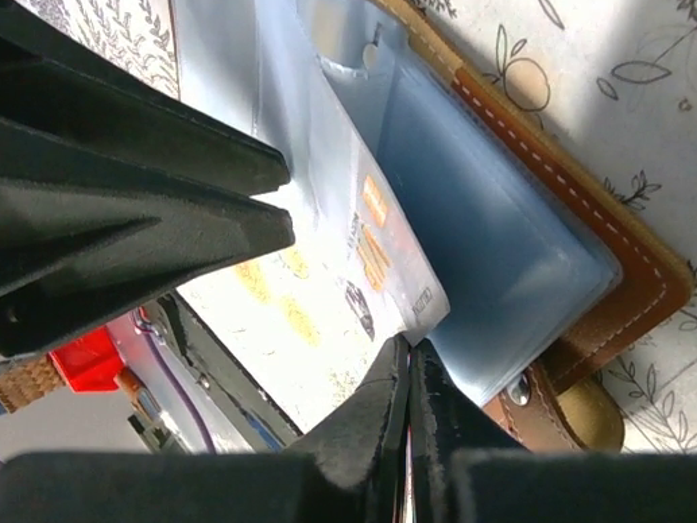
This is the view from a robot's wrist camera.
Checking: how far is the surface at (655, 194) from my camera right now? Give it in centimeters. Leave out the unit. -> 9.2
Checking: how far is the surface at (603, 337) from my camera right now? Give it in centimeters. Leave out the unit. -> 10.9
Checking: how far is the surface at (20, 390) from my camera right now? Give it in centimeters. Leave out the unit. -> 89.2
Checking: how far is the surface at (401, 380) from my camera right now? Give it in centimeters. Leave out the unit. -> 10.8
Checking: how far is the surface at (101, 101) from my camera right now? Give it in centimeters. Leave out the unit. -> 15.0
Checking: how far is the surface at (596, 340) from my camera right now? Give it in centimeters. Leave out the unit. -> 11.1
